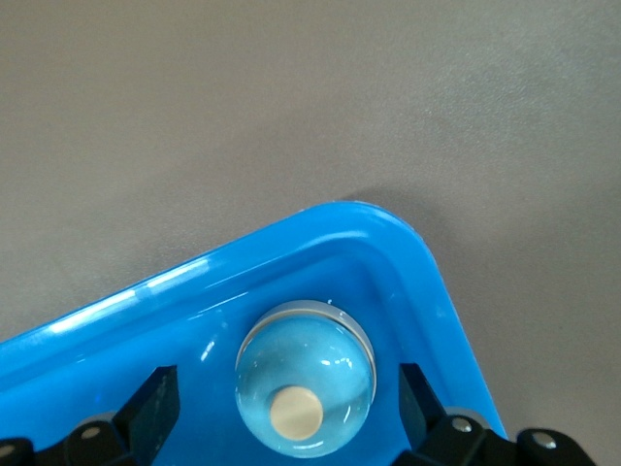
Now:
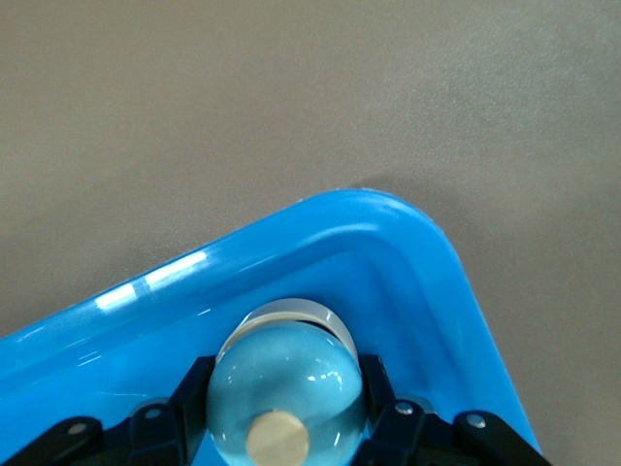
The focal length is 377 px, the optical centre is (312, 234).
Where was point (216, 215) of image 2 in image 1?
[227, 220]
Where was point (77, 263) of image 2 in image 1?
[100, 261]
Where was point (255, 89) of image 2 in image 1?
[263, 110]
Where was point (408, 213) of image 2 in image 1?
[394, 223]
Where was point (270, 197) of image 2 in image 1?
[274, 205]
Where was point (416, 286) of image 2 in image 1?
[399, 285]
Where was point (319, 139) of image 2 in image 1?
[318, 155]
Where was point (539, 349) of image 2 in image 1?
[507, 342]
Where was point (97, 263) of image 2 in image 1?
[119, 261]
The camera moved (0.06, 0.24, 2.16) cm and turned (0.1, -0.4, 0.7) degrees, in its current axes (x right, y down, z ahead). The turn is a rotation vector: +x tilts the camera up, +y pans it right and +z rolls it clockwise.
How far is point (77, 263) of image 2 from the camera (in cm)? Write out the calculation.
Match in image 1: (100, 261)
Lens distortion: small
Corrected for the turn = (100, 261) rotated by (-0.1, 0.4, -0.7) degrees = (104, 264)
Parallax in x = 104 − 77 = 27 px
Pixels from centre = 104 − 312 = -208 px
Depth = (focal length × move right − pixels from centre × move ahead) ÷ parallax = (377 × 0.06 − (-208) × 2.16) ÷ 27 = (22.62 − (-449.28)) ÷ 27 = 471.9 ÷ 27 = 17.5 cm
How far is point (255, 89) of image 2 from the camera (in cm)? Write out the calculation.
Match in image 1: (263, 110)
Lens distortion: small
Corrected for the turn = (263, 110) rotated by (-0.1, 0.4, -0.7) degrees = (264, 111)
Parallax in y = 111 − 89 = 22 px
Pixels from centre = 111 − 234 = -123 px
Depth = (focal length × move down − pixels from centre × move ahead) ÷ parallax = (377 × 0.24 − (-123) × 2.16) ÷ 22 = (90.48 − (-265.68)) ÷ 22 = 356.16 ÷ 22 = 16.2 cm
